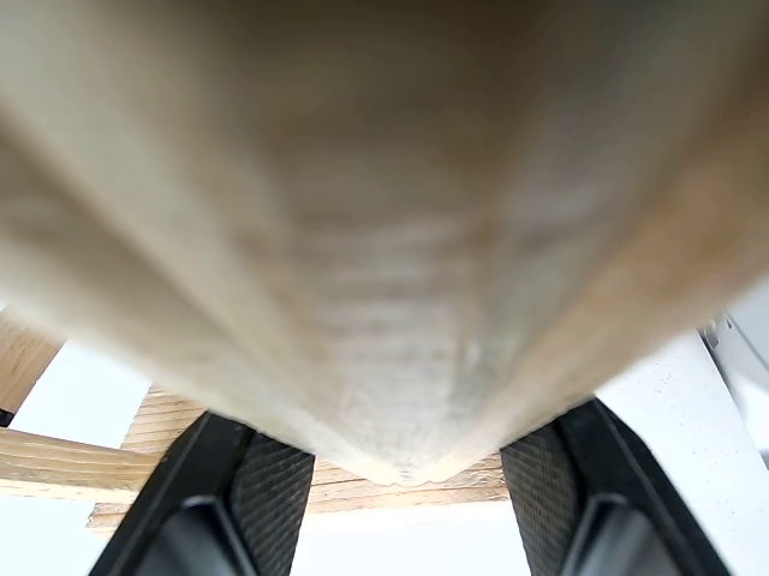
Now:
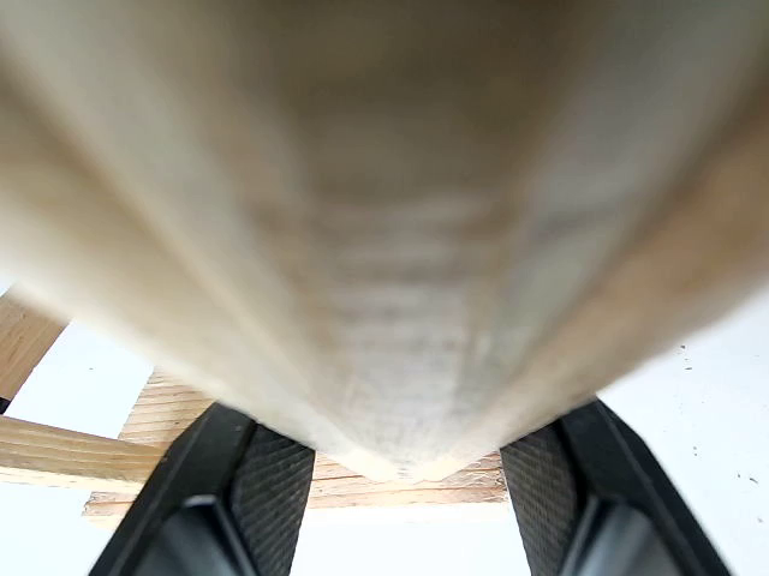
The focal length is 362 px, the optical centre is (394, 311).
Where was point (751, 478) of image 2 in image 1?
hidden
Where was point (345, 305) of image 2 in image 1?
moved
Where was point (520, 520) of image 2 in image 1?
on the gripper
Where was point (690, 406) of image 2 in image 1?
hidden
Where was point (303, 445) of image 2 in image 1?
on the gripper
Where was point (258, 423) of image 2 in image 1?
on the gripper
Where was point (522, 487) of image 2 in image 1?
on the gripper
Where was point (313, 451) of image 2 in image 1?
on the gripper
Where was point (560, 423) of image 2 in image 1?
on the gripper
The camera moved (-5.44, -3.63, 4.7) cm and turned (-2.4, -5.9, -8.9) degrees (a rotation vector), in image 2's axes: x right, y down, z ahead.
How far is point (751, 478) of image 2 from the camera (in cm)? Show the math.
Same point in image 1: hidden, so can't triangulate
Depth ≈ 18.8 cm
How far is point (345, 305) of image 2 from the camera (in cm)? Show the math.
Same point in image 1: it moved, so can't triangulate
Depth ≈ 4.6 cm
